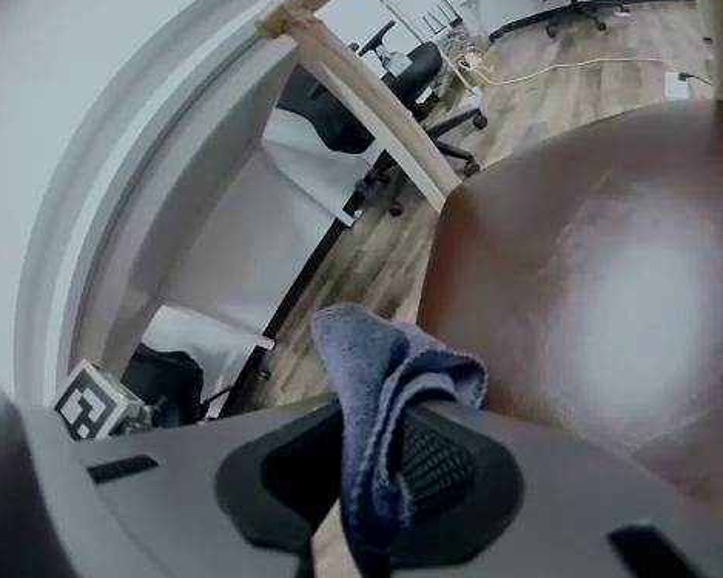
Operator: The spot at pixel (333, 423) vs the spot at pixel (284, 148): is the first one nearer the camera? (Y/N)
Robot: Y
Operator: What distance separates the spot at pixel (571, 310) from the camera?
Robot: about 0.112m
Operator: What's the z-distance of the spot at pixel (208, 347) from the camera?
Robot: about 1.265m
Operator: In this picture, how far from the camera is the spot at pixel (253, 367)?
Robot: about 1.444m
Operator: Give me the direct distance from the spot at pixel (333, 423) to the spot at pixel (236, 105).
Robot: about 0.419m
